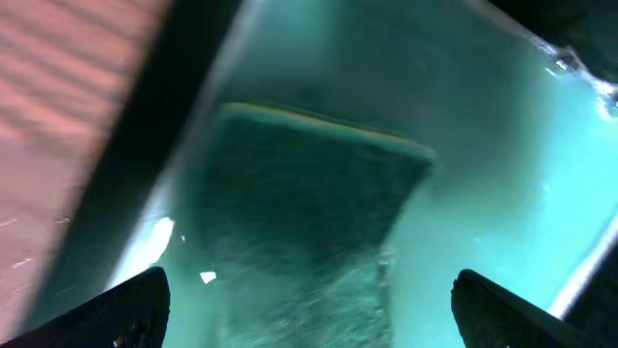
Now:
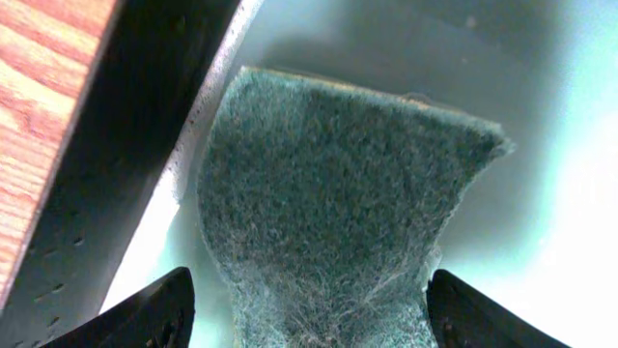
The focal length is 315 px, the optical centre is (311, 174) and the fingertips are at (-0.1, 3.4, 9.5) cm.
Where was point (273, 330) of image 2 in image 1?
[254, 320]
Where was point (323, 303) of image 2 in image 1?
[294, 295]
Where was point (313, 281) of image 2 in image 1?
[285, 277]
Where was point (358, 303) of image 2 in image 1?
[322, 295]
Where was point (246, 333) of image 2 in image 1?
[230, 323]
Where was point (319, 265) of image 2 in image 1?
[290, 264]
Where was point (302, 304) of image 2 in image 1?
[277, 296]
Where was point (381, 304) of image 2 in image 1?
[341, 296]
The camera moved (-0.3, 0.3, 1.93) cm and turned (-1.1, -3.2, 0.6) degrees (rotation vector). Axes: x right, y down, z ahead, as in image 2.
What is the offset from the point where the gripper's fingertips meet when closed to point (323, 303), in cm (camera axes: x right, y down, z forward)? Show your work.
In image 1: (294, 295)
Lens distortion: small
Without the rotation = (294, 295) rotated by (1.1, 3.2, -0.6) degrees = (313, 288)
Disparity in y = 288 - 303 = -15 px
Pixels from centre = 288 - 174 = 114 px
Depth = (focal length * move down - pixels from centre * move ahead) / disparity = (315 * 0.3 - 114 * 1.93) / (-15) = (94.5 - 220.02) / (-15) = -125.52 / (-15) = 8.4 cm
Right of the camera = (x - centre x) * depth / focal length = (323 - 311) * 8.4 / 315 = 0.3 cm
Down from the camera = (y - centre y) * depth / focal length = (303 - 174) * 8.4 / 315 = 3.4 cm
Offset = (right, down, depth) - fingertips = (0.3, 3.4, 8.4) - (-0.1, 3.4, 9.5) = (0.4, 0.0, -1.1) cm
Between the fingers? yes
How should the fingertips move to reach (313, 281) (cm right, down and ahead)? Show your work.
In image 1: (285, 277)
Lens distortion: small
Without the rotation = (285, 277) rotated by (1.1, 3.2, -0.6) degrees = (304, 270)
Disparity in y = 270 - 281 = -11 px
Pixels from centre = 270 - 174 = 96 px
Depth = (focal length * move down - pixels from centre * move ahead) / disparity = (315 * 0.3 - 96 * 1.93) / (-11) = (94.5 - 185.28) / (-11) = -90.78 / (-11) = 8.3 cm
Right of the camera = (x - centre x) * depth / focal length = (313 - 311) * 8.3 / 315 = 0.1 cm
Down from the camera = (y - centre y) * depth / focal length = (281 - 174) * 8.3 / 315 = 2.8 cm
Offset = (right, down, depth) - fingertips = (0.1, 2.8, 8.3) - (-0.1, 3.4, 9.5) = (0.2, -0.6, -1.2) cm
Between the fingers? maybe
